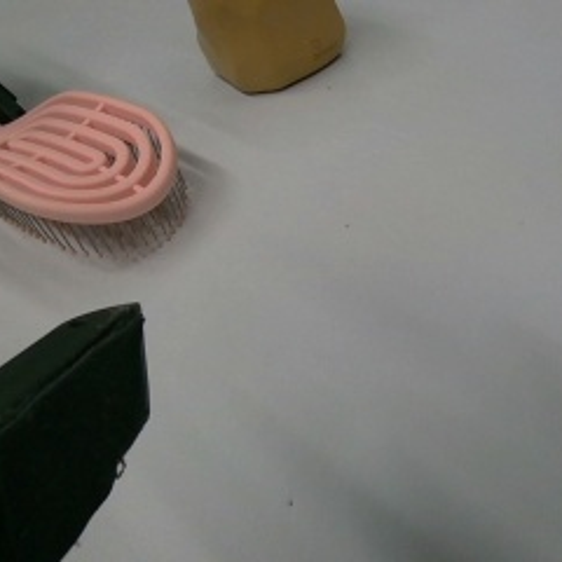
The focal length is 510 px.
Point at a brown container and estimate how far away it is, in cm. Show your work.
Pixel: (265, 36)
Opposite edges: (202, 46), (343, 46)
Apparent span = 343 - 202 = 141 px
Actual span ≈ 8.0 cm
Distance from the camera = focal length × actual span / apparent span = 510 × 8.0 / 141 = 28.9 cm
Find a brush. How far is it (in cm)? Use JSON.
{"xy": [66, 158], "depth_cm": 22.5}
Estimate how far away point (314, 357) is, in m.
0.17
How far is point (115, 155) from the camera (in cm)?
22.3
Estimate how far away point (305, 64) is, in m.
0.29
